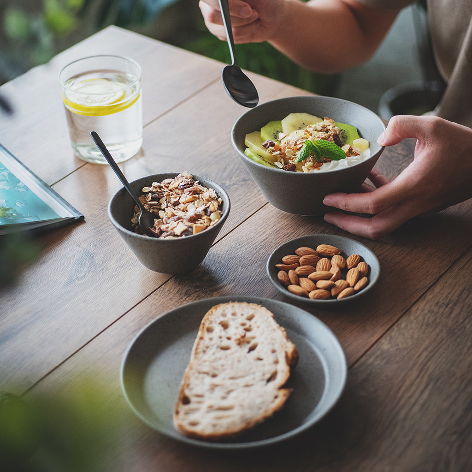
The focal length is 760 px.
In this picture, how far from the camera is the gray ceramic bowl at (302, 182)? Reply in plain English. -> Measured from the camera, the gray ceramic bowl at (302, 182) is 0.776 m away.
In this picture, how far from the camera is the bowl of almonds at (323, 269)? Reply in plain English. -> Measured from the camera, the bowl of almonds at (323, 269) is 0.738 m away.
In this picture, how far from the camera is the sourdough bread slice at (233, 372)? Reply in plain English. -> Measured from the camera, the sourdough bread slice at (233, 372) is 0.627 m away.
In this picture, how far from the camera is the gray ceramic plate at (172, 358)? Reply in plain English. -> Measured from the camera, the gray ceramic plate at (172, 358) is 0.663 m away.
